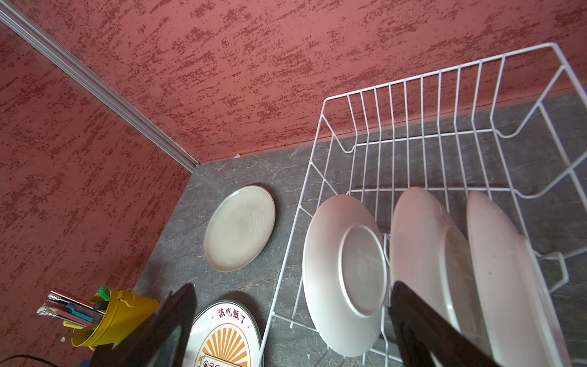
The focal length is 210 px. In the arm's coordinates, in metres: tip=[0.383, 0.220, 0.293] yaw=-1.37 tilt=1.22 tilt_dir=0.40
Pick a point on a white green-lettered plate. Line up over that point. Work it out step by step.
White green-lettered plate: pixel (225, 335)
Going straight down, the gripper lands at: (384, 345)
Gap right in the image ≈ -0.274 m
Gap up in the image ≈ 0.018 m
Image right, in the arm's axes = (cos(yaw), sin(yaw)) = (cos(-1.37), sin(-1.37)) = (0.199, -0.980)
Image up, in the arm's axes = (-sin(yaw), cos(yaw)) = (0.980, 0.199)
Move = gap right · image right + gap up · image up = -0.274 · (0.199, -0.980) + 0.018 · (0.980, 0.199) = (-0.037, 0.272) m
New position = tip + move = (0.383, 0.220) + (-0.037, 0.272) = (0.346, 0.492) m
Distance to move = √((-0.037)² + 0.272²) = 0.275 m
Lined up already (within 0.02 m)? 0.275 ≥ 0.02, so no
